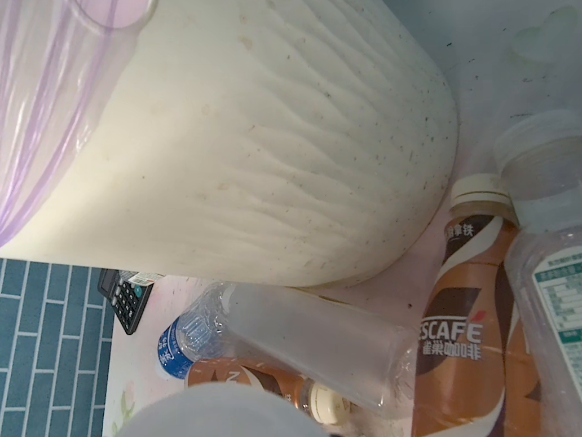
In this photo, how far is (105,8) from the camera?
0.12m

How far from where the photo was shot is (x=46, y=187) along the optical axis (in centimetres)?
13.6

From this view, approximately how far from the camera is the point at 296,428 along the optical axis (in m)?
0.09

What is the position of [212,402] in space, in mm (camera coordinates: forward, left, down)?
(86, 19, 41)

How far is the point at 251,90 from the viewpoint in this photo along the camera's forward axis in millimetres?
170

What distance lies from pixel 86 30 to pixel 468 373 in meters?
0.23

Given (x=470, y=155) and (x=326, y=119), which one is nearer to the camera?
(x=326, y=119)

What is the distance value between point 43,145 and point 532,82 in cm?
30.1

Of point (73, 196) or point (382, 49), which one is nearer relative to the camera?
point (73, 196)

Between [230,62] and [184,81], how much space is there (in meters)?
0.02

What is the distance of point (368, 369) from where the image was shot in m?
0.26

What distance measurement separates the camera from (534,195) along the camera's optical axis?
23.2cm

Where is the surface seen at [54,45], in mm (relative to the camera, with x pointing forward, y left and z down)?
(114, 77, -53)

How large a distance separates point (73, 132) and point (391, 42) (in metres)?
0.20

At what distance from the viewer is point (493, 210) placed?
0.26 m

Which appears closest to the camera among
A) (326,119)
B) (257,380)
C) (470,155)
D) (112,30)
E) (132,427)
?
(132,427)

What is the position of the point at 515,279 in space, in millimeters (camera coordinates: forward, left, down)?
(215, -107, 29)

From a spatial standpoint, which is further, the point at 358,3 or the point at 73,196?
the point at 358,3

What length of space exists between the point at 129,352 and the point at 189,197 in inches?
22.69

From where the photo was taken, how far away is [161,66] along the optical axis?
0.14 m

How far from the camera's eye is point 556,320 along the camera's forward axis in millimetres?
197

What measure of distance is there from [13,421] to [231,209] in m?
0.71

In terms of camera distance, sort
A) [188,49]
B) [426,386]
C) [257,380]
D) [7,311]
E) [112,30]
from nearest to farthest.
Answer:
[112,30]
[188,49]
[426,386]
[257,380]
[7,311]
